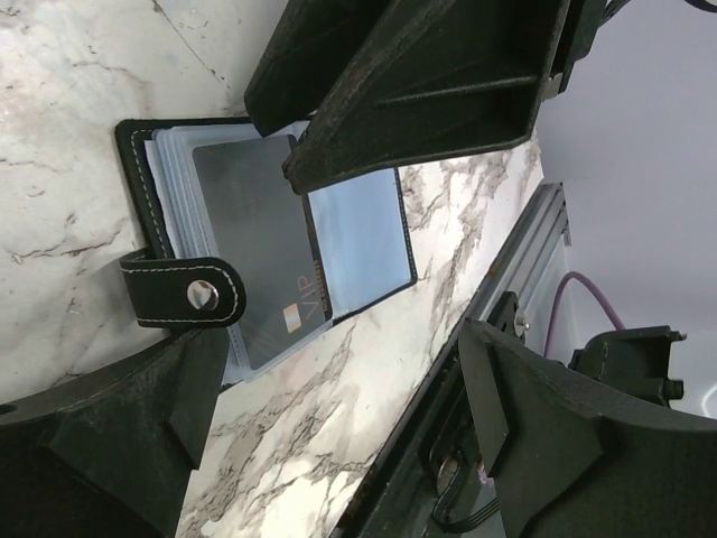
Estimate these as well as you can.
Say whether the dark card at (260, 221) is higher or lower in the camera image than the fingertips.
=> higher
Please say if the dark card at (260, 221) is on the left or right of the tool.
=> left
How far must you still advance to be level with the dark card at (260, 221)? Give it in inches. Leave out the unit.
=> 1.8
